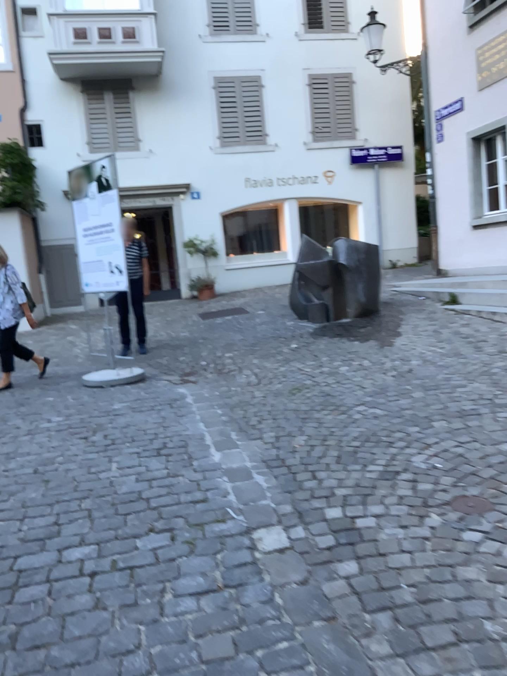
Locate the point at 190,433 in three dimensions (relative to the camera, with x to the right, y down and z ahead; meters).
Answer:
(-0.44, 0.72, 4.00)

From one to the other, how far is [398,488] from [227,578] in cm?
101

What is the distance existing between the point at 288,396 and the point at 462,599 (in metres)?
2.84

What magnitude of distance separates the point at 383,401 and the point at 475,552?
209 cm

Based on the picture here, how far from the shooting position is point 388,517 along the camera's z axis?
2504 mm

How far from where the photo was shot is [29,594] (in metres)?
2.22

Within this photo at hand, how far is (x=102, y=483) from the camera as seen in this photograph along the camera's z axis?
3197mm

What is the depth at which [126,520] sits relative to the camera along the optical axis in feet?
8.98

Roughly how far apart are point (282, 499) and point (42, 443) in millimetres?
2004

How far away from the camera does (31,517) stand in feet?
9.34

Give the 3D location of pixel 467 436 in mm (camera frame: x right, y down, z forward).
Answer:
(1263, 618, 3332)

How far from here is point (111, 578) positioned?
226 centimetres

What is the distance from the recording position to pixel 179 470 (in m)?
3.32

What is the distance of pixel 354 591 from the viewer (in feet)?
6.67

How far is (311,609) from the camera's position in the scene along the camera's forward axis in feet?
6.42

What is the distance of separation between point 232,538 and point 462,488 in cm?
111

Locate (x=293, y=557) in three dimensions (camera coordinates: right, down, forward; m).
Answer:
(0.17, 0.92, 2.30)
